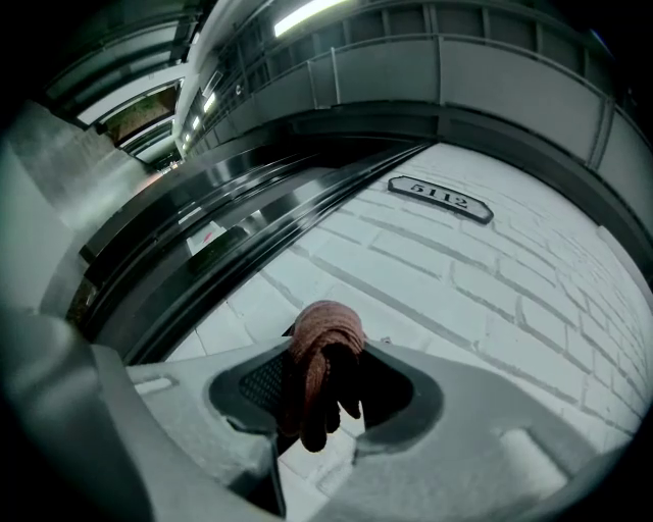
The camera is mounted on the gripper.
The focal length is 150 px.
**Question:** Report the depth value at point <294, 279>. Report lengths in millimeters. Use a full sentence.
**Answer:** The distance between the lens and point <294, 279> is 210 millimeters.

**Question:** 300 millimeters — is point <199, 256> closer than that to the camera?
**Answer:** Yes.

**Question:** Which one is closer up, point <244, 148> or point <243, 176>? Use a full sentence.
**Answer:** Between point <243, 176> and point <244, 148>, the nearer to the camera turns out to be point <243, 176>.

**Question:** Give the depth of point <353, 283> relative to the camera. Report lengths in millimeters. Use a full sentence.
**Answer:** The estimated depth of point <353, 283> from the camera is 195 millimeters.

